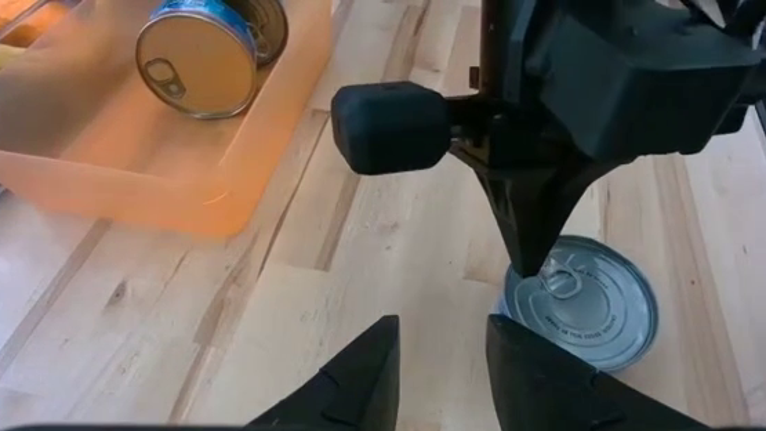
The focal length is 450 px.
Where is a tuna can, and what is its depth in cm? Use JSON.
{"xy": [195, 54], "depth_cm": 33.3}
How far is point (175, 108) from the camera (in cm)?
36.4
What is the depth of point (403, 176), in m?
0.341
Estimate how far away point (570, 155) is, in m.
0.199
